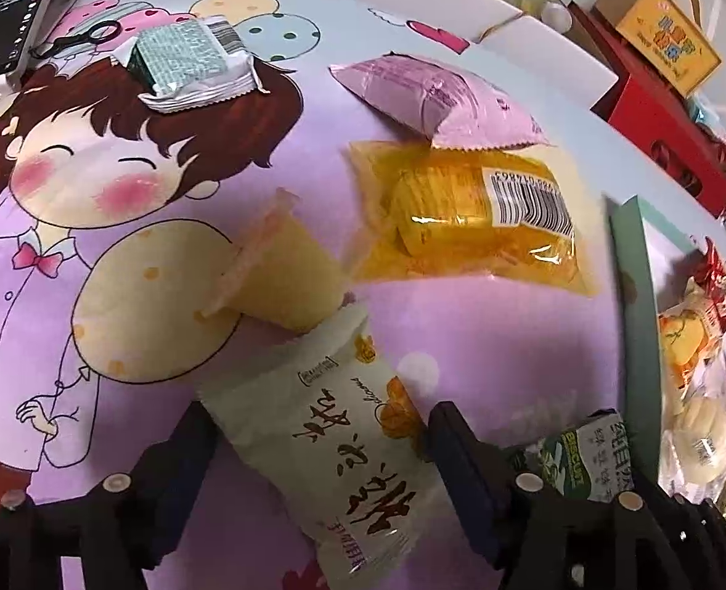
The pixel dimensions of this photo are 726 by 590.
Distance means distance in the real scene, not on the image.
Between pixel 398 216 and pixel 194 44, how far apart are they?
5.14 inches

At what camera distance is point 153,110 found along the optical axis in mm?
145

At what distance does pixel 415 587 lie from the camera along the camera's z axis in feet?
0.360

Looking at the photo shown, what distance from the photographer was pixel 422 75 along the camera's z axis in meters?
0.146

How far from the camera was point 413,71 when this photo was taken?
0.494 ft

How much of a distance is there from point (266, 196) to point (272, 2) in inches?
7.19

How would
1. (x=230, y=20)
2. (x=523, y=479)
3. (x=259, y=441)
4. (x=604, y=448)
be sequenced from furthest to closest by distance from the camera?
(x=230, y=20) > (x=604, y=448) > (x=259, y=441) > (x=523, y=479)

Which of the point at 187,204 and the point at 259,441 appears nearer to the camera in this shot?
the point at 259,441

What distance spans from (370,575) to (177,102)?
205 mm

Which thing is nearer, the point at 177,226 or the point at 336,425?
the point at 336,425

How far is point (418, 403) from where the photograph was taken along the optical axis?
0.136 metres

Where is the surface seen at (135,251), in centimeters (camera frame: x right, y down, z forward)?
(-8.2, -1.7, 12.0)

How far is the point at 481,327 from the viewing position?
15.6cm

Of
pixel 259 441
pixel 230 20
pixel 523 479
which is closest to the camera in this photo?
pixel 523 479

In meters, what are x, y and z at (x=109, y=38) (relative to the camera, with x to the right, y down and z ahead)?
(-0.153, -0.167, 0.158)

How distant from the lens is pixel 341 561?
98 mm

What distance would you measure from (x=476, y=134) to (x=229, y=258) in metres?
0.106

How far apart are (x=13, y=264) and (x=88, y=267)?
38mm

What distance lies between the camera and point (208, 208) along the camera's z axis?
0.445 ft

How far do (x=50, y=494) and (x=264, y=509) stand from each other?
0.077 meters

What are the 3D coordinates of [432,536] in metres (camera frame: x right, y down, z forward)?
(0.029, 0.089, 0.119)

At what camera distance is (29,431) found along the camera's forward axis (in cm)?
8.7

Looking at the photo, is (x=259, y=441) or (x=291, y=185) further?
(x=291, y=185)
